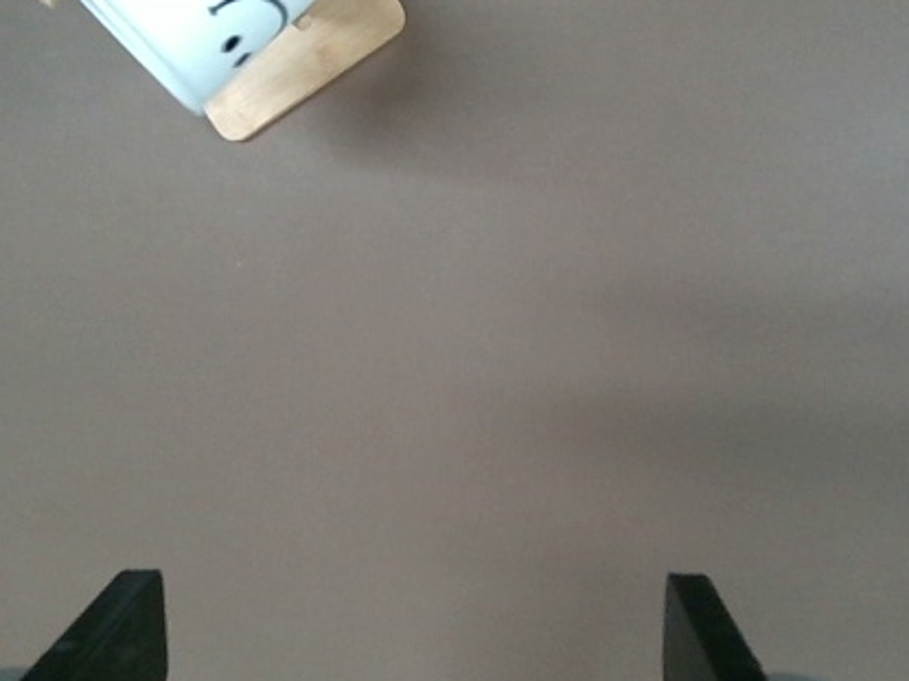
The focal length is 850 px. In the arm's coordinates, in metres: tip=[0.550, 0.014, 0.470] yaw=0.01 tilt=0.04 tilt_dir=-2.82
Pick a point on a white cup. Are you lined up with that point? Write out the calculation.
White cup: at (191, 5)
Spot straight below the gripper: (479, 318)
Gap right in the picture: about -0.104 m
Gap up in the picture: about 0.162 m
Picture right, in the arm's axes = (cos(yaw), sin(yaw)) = (cos(0.01), sin(0.01)) = (1.000, 0.010)
Picture up, in the arm's axes = (-sin(yaw), cos(yaw)) = (-0.010, 1.000)
Move = gap right * picture right + gap up * picture up = -0.104 * (1.000, 0.010) + 0.162 * (-0.010, 1.000) = (-0.106, 0.161) m
New position = tip + move = (0.550, 0.014) + (-0.106, 0.161) = (0.444, 0.175) m
Length of the move = sqrt((-0.106)^2 + 0.161^2) = 0.193 m
Lined up (within 0.02 m)? 0.193 >= 0.02, so no
